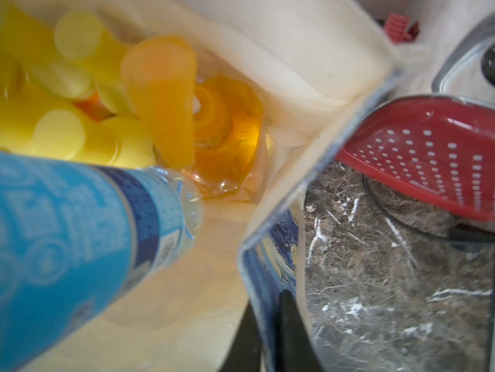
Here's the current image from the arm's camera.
Distance and direction, both horizontal and vertical, from the gripper's aim to the big yellow bottle at (x=43, y=66) in millimetres?
158 mm left, then 92 mm up
